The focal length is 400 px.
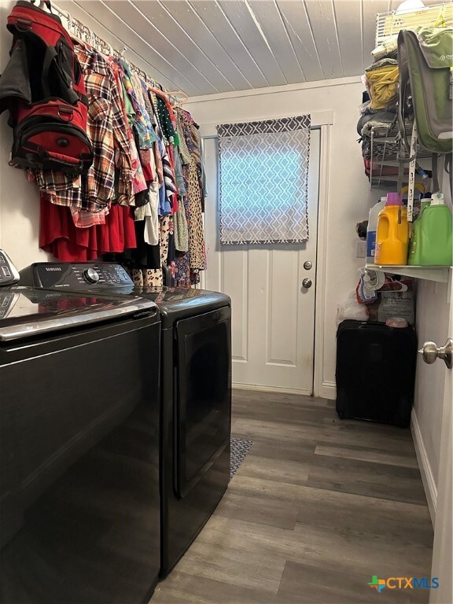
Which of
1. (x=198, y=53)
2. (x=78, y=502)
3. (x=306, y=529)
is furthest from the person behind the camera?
(x=198, y=53)

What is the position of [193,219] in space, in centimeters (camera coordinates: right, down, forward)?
(-24, -59, 280)

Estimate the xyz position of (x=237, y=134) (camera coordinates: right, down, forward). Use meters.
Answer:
(0.09, -1.31, 3.11)

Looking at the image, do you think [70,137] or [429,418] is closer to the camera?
[70,137]

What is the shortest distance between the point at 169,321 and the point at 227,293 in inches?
81.2

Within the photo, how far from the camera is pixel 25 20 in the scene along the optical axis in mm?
1425

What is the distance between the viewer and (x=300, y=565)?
142cm

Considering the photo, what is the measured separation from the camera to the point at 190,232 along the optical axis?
9.12 feet

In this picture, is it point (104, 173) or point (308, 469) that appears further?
point (308, 469)

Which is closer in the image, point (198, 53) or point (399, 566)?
point (399, 566)

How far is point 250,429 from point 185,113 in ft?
7.13

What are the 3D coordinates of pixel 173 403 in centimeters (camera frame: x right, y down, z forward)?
(-18, 34, 134)

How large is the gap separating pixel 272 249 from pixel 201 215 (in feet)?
2.06

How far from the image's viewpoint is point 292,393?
10.5 feet

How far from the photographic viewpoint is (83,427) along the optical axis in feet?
2.88

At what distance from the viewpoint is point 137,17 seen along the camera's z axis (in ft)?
6.73

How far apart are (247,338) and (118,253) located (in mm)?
1481

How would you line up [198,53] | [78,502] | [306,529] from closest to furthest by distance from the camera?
1. [78,502]
2. [306,529]
3. [198,53]

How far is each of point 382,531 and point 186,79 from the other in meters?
2.94

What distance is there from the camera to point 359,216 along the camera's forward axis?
291 centimetres

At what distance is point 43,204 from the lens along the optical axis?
1749mm

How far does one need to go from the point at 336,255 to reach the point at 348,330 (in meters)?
0.65

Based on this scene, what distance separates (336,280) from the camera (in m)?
3.01
